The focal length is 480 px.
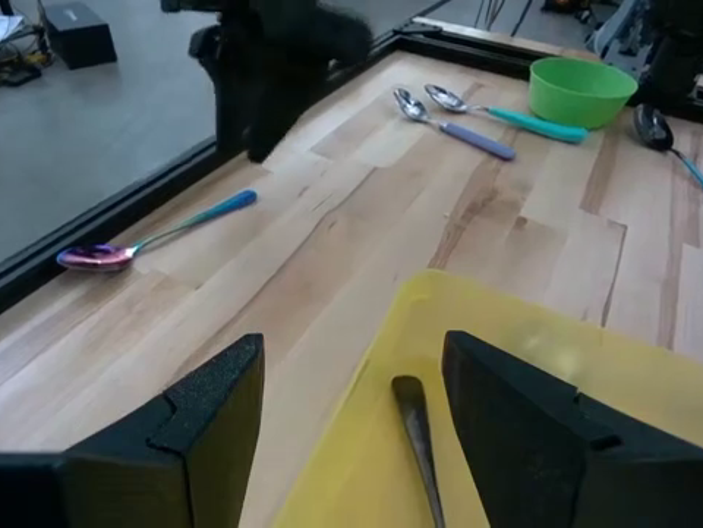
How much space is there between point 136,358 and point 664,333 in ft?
1.202

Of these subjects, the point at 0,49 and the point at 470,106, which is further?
the point at 0,49

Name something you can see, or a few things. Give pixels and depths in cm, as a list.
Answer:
- blue handle [153, 239]: 37.6 cm

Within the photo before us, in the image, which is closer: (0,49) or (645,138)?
(645,138)

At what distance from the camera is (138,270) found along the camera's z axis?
1.156 feet

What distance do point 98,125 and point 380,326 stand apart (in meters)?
2.546

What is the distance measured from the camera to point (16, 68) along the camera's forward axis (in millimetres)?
2719

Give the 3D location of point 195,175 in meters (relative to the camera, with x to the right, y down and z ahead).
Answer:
(-0.149, -0.084, 0.441)

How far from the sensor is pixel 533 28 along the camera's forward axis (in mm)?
3564

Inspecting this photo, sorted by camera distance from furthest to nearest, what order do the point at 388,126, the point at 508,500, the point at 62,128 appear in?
the point at 62,128
the point at 388,126
the point at 508,500

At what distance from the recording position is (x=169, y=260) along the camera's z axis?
14.30 inches

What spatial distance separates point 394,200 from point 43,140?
2427mm

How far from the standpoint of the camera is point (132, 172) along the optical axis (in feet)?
6.800

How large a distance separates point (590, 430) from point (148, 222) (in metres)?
0.393

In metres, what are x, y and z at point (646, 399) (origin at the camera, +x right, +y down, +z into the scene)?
(0.183, 0.085, 0.308)

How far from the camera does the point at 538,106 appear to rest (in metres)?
0.592

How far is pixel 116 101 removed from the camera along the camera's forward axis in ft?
8.413

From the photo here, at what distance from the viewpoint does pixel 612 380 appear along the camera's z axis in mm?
317
